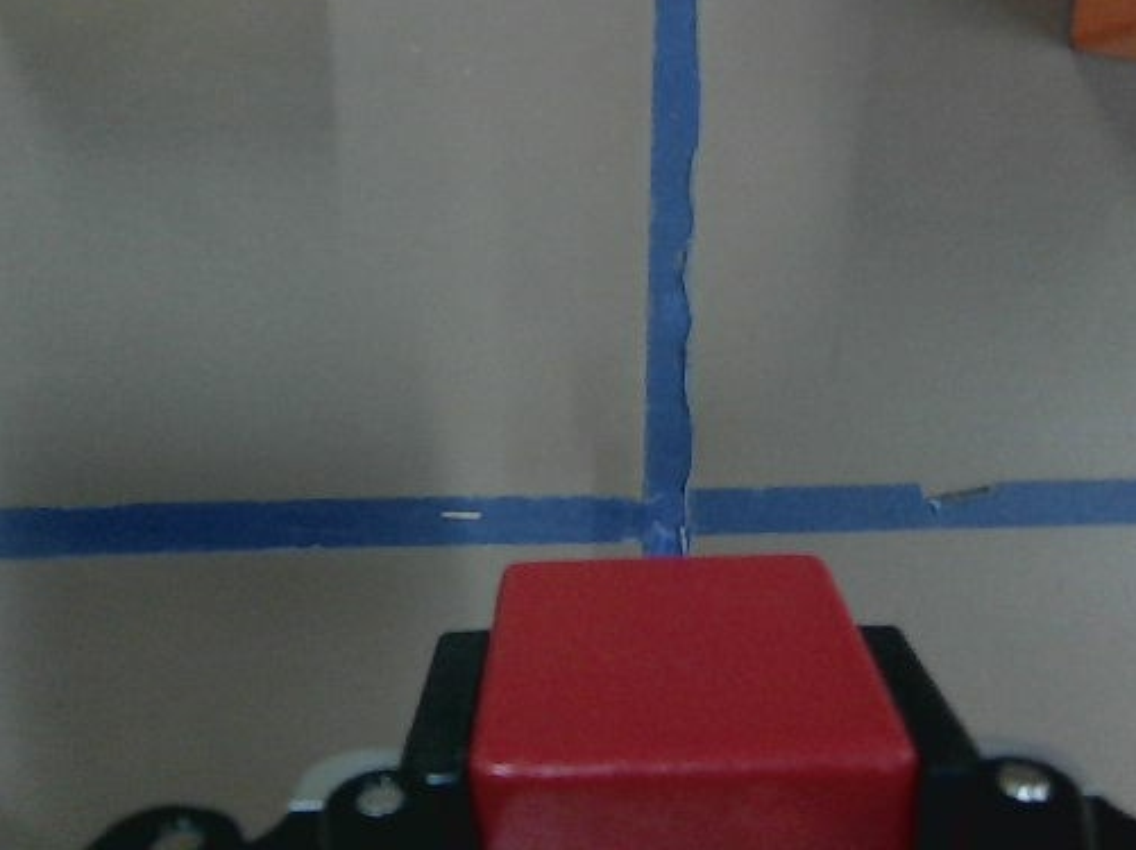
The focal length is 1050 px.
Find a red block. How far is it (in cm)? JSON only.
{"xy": [676, 703], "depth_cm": 13.2}
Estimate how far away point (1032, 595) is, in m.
0.227
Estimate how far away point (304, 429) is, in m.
0.207
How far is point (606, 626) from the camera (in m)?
0.146
